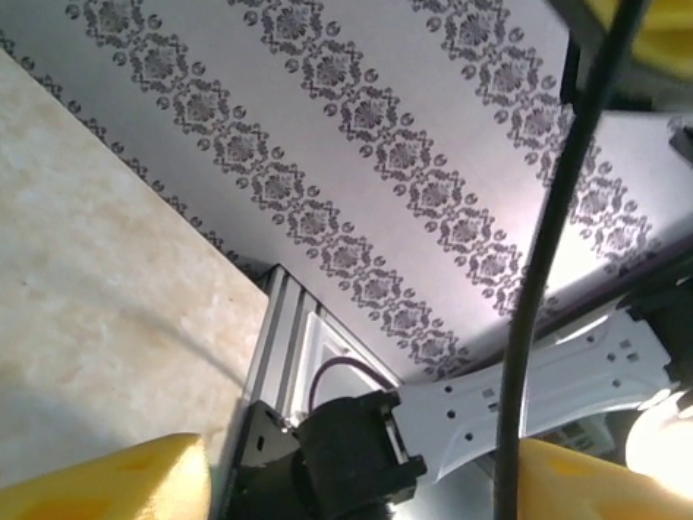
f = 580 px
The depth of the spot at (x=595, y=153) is 61.6 cm.
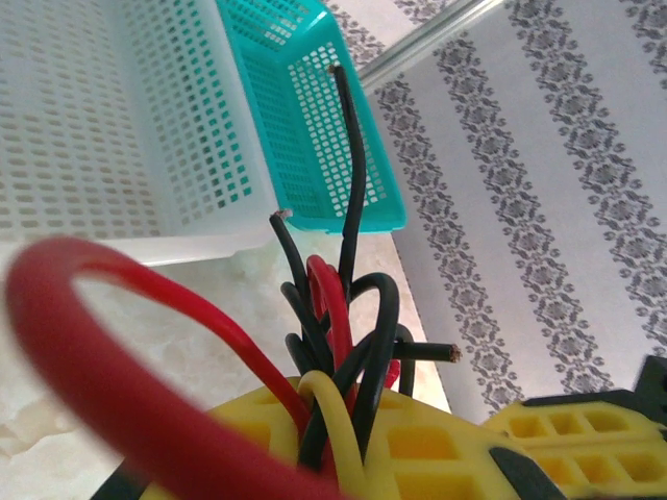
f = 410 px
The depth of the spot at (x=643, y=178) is 59.0 cm.
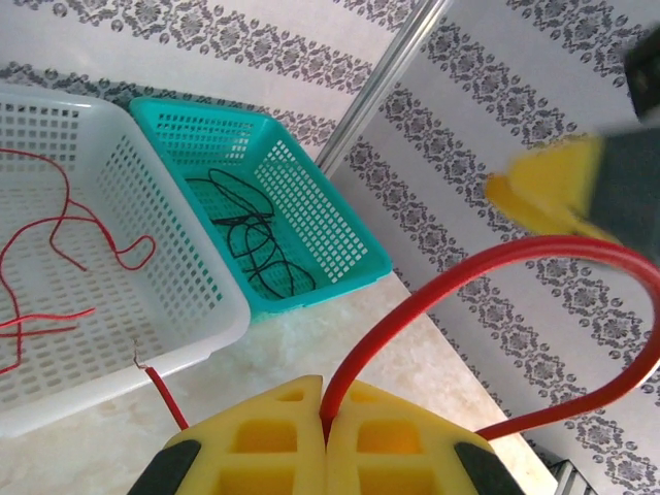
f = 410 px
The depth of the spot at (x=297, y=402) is 7.8 cm.
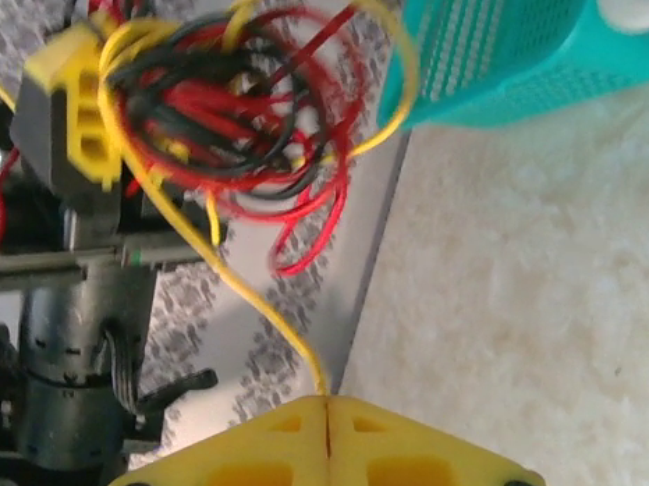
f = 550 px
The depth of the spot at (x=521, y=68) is 31.5 cm.
